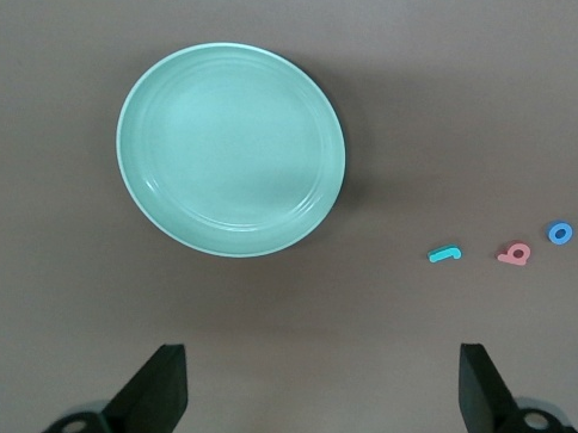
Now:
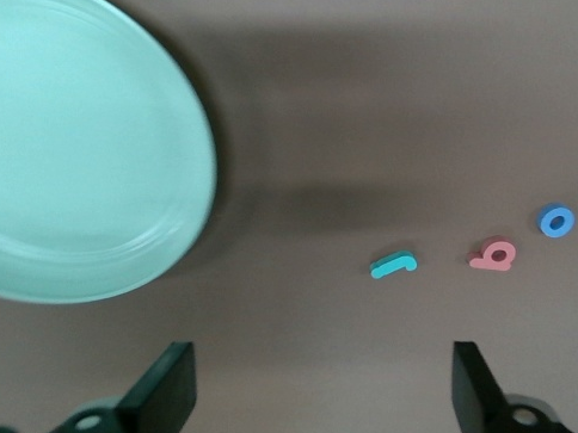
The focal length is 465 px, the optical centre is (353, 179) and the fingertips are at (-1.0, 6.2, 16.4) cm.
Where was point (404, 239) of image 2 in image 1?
[453, 234]
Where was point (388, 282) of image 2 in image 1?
[440, 266]
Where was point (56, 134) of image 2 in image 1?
[241, 142]
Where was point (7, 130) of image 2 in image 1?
[211, 139]
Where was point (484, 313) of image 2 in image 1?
[504, 298]
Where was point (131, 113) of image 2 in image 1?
[291, 128]
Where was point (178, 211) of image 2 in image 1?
[313, 194]
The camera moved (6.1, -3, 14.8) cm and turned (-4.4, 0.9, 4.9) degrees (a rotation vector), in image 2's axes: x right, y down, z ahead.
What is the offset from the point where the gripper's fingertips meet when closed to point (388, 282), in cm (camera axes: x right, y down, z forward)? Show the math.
Match in image 1: (440, 266)
Lens distortion: small
Corrected for the turn = (440, 266) rotated by (4.4, -0.9, -4.9) degrees = (437, 222)
Parallax in y = 222 - 282 = -60 px
Pixels from centre = 222 - 179 = 43 px
Depth = (focal length * move down - pixels from centre * move ahead) / parallax = (465 * (-3) - 43 * 14.8) / (-60) = (-1395 - 636.4) / (-60) = -2031.4 / (-60) = 33.9 cm
Right of the camera = (x - centre x) * depth / focal length = (388 - 353) * 33.9 / 465 = 2.6 cm
Down from the camera = (y - centre y) * depth / focal length = (282 - 179) * 33.9 / 465 = 7.5 cm
Offset = (right, down, depth) - fingertips = (2.6, 7.5, 33.9) - (-1.0, 6.2, 16.4) = (3.6, 1.3, 17.5) cm
Between the fingers? no
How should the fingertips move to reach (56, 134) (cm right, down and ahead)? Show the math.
Match in image 1: (241, 142)
Lens distortion: small
Corrected for the turn = (241, 142) rotated by (4.4, -0.9, -4.9) degrees = (228, 116)
Parallax in x = 228 - 56 = 172 px
Pixels from centre = 228 - 353 = -125 px
Depth = (focal length * move right - pixels from centre * move ahead) / parallax = (465 * 6.1 - (-125) * 14.8) / 172 = (2836.5 - (-1850)) / 172 = 4686.5 / 172 = 27.2 cm
Right of the camera ~ -17.6 cm
Down from the camera ~ -2.7 cm
Offset = (right, down, depth) - fingertips = (-17.6, -2.7, 27.2) - (-1.0, 6.2, 16.4) = (-16.6, -8.9, 10.8) cm
Between the fingers? no
